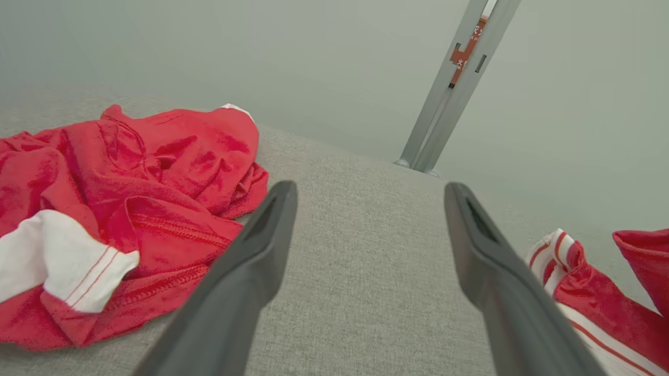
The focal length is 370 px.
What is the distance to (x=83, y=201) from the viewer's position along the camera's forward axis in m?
0.225

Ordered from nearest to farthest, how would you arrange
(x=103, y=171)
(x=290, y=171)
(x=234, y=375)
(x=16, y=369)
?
(x=234, y=375), (x=16, y=369), (x=103, y=171), (x=290, y=171)

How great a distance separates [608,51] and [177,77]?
0.836 metres

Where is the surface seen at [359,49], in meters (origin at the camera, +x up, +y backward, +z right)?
(0.264, -0.681, 0.049)

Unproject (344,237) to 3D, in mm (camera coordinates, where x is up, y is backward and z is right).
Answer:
(-40, -307, 9)

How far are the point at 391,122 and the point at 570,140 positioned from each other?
38.4cm

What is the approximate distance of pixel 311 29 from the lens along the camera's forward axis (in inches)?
26.30

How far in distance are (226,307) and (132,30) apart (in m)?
0.784

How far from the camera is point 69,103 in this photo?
37.4cm

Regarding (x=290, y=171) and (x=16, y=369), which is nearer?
(x=16, y=369)

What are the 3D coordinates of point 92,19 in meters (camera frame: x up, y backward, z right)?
(0.314, -0.683, -0.447)

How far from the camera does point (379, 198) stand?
37.5cm

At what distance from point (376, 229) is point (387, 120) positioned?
0.468 meters

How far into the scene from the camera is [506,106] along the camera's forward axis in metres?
0.715

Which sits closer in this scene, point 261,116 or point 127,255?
point 127,255

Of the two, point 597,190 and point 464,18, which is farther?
point 597,190

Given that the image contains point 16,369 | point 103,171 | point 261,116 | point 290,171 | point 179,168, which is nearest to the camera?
point 16,369

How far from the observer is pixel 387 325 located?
0.812 ft

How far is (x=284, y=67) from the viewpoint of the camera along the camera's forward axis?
70.9 centimetres

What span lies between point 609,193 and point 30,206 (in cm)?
100.6

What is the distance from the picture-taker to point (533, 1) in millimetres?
611

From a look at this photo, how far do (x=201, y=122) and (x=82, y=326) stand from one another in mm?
219

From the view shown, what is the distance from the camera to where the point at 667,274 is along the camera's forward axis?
24.7 cm
